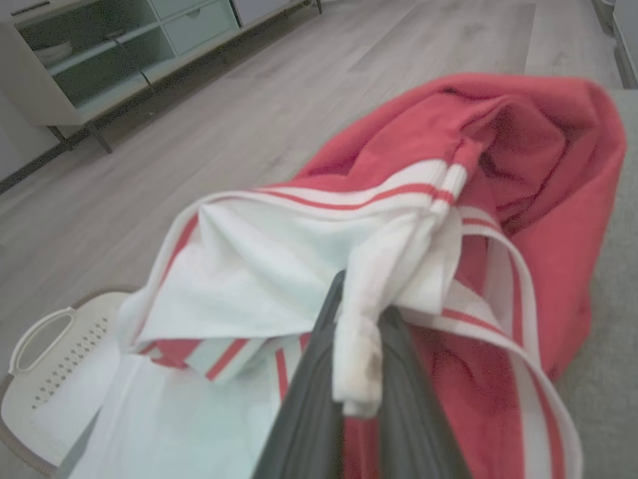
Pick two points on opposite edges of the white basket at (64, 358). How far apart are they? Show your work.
Actual span ≈ 25.3 cm
Edge pixels: (19, 457), (96, 292)
Span in the image = sqrt((96 - 19)^2 + (457 - 292)^2) = 182 px
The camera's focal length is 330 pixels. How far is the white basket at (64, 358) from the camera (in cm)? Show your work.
Distance from the camera = focal length * actual span / span in the image = 330 * 25.3 / 182 = 45.9 cm
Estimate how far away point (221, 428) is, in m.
0.116
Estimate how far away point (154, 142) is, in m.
1.296
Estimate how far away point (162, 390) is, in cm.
13.3
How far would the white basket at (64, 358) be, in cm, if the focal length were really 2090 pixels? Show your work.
Distance from the camera = focal length * actual span / span in the image = 2090 * 25.3 / 182 = 290.5 cm
